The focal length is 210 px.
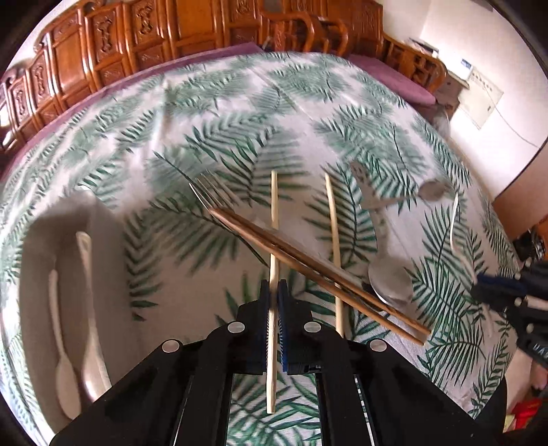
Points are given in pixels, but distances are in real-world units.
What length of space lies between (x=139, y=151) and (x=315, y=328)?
268mm

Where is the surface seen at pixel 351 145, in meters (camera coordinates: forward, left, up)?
(0.232, -0.095, 0.108)

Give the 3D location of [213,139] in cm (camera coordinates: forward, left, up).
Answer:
(22.0, 6.9, 10.8)

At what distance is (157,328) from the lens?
0.130 metres

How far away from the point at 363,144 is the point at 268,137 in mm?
122

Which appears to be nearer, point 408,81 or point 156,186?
point 156,186

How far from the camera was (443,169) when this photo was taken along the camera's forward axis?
0.240 metres

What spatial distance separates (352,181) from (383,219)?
50 millimetres

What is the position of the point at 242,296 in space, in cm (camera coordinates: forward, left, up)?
(14.8, 2.3, -4.5)

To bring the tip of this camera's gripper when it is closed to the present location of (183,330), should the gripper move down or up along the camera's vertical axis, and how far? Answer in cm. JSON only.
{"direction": "down", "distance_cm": 3.6}

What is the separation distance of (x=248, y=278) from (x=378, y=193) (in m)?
0.157

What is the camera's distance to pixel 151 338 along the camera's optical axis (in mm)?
126

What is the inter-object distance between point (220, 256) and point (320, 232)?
0.276 feet

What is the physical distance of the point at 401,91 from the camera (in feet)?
2.058

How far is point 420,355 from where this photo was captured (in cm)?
12.8

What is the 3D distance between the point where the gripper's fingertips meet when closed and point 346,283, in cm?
5.4

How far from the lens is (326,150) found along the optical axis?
22.3 centimetres

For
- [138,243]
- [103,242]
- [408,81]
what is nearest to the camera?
[103,242]

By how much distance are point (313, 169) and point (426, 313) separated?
18.0 cm

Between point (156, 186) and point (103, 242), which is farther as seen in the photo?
point (156, 186)

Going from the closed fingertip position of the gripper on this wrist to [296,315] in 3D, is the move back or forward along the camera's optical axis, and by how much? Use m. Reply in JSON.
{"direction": "back", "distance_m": 0.043}

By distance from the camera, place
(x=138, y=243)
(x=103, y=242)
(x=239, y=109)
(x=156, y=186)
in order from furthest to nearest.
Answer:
1. (x=239, y=109)
2. (x=156, y=186)
3. (x=138, y=243)
4. (x=103, y=242)

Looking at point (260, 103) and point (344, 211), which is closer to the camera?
point (344, 211)

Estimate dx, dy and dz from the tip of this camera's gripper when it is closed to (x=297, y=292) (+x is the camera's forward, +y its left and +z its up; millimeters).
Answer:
(21, -17, -9)

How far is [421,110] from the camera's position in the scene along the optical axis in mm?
730

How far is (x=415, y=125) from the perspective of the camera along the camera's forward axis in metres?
0.292

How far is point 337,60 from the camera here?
0.423 metres
